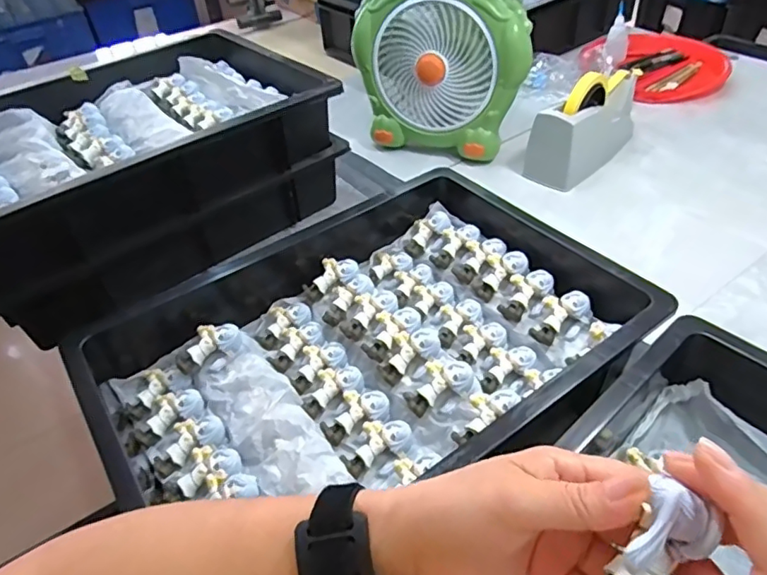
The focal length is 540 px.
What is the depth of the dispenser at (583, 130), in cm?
80.2
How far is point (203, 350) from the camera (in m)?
0.52
